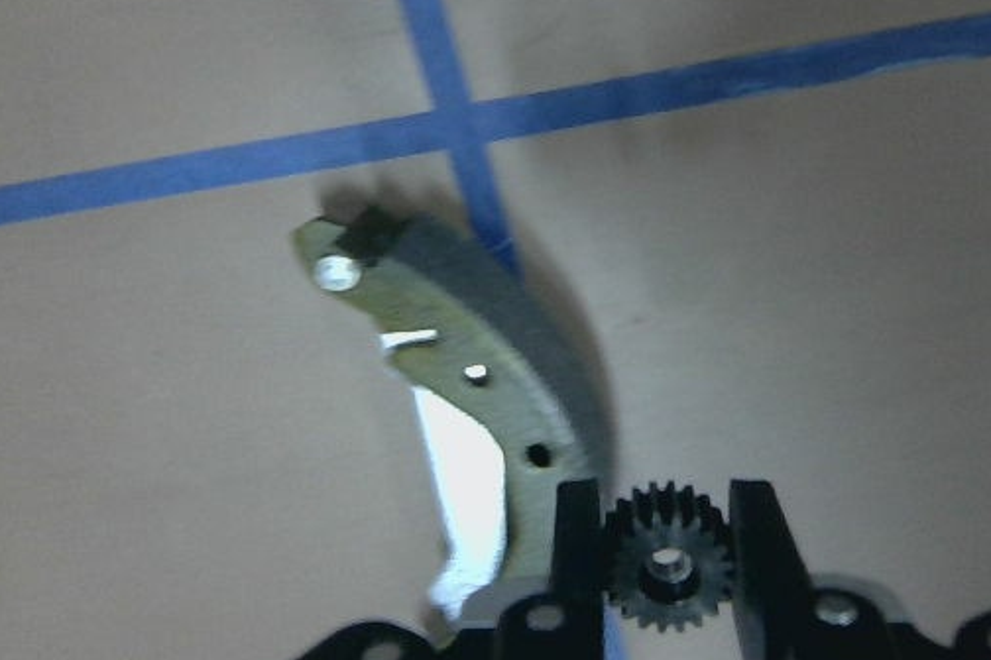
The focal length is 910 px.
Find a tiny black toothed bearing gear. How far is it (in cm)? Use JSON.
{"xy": [669, 560], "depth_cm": 13.5}
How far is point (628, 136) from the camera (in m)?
0.206
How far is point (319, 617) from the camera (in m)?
0.259
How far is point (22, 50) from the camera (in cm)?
20.8
